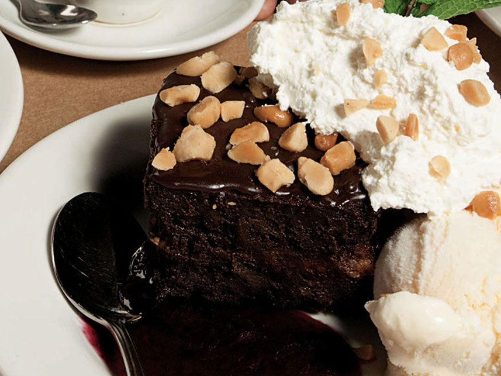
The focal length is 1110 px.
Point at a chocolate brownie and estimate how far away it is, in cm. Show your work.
Position in the image: (254, 220)
Opposite edges: (151, 161), (369, 287)
Span in pixels = sqrt((369 - 151)**2 + (287 - 161)**2) = 252 px
Actual span ~ 8.1 cm
Depth = focal length * actual span / span in pixels = 1110 * 8.1 / 252 = 35.7 cm
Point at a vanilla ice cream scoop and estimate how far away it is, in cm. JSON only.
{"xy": [477, 304], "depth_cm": 33.6}
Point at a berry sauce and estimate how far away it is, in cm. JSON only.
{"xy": [246, 375], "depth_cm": 33.8}
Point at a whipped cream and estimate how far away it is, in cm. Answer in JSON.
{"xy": [414, 86], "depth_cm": 34.7}
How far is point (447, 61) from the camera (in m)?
0.35
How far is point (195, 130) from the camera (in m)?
0.34
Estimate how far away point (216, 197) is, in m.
0.34
